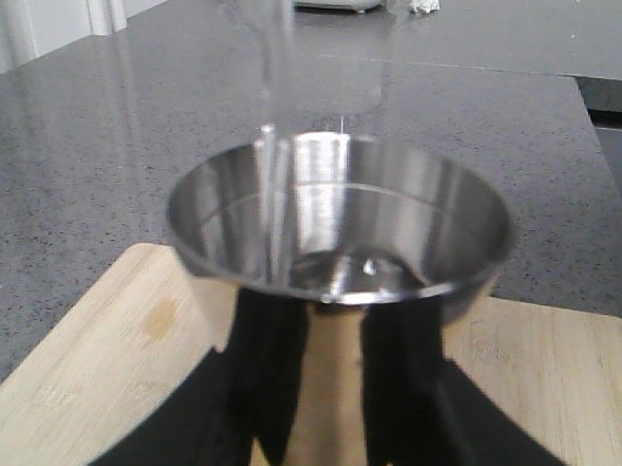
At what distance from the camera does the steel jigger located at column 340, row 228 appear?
0.106 m
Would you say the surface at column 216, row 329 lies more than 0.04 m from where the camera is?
Yes
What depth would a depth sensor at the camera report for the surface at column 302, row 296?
0.062 m
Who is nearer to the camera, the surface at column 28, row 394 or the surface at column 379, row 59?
The surface at column 28, row 394
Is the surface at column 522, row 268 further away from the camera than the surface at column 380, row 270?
Yes
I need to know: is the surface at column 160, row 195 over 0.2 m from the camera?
Yes
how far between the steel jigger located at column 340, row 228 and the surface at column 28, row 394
0.213 m
